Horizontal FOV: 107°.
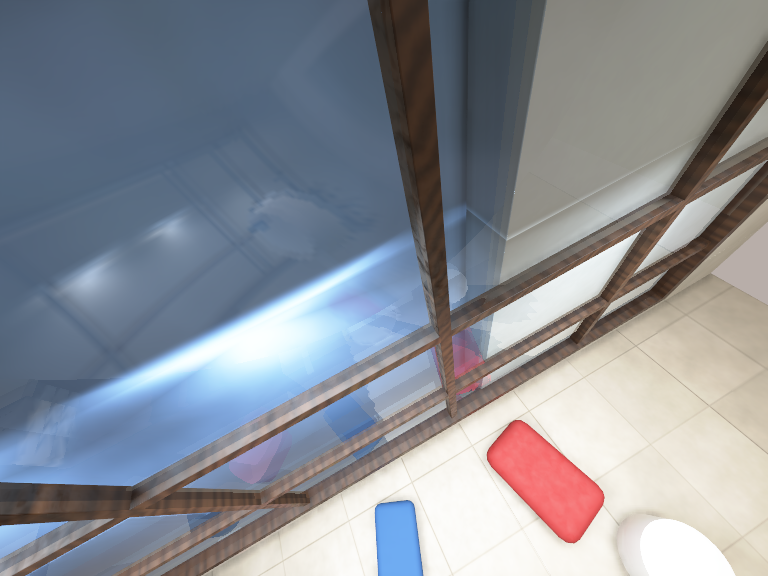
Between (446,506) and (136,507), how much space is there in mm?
1618

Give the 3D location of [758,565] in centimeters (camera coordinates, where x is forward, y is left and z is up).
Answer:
(130.5, -174.4, -129.2)

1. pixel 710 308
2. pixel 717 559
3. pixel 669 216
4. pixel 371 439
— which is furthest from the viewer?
pixel 710 308

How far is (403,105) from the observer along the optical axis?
0.962 ft

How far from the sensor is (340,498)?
71.71 inches

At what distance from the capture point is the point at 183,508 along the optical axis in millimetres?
758

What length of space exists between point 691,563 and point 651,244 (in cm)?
141.1

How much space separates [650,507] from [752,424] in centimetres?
78.7

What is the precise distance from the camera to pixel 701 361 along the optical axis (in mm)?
1820

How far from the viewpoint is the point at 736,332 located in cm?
187.1

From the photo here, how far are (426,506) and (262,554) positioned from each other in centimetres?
106.6

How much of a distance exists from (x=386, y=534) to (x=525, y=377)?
119.6cm

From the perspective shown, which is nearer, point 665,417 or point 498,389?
point 498,389

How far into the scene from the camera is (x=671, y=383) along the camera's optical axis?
1.787 metres

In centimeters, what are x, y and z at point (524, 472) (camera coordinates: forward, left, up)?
(158.1, -79.3, -104.1)

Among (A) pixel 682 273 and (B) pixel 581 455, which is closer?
(A) pixel 682 273

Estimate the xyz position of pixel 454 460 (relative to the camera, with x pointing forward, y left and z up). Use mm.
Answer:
(1804, -454, -1111)

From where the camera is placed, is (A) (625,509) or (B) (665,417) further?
(B) (665,417)

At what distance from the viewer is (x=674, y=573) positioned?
1.189m

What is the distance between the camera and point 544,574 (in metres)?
1.435

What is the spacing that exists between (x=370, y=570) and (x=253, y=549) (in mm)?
768

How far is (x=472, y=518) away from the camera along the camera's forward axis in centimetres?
162.2

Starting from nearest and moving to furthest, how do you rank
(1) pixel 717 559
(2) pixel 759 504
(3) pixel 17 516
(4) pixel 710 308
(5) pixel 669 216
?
(3) pixel 17 516 < (5) pixel 669 216 < (1) pixel 717 559 < (2) pixel 759 504 < (4) pixel 710 308
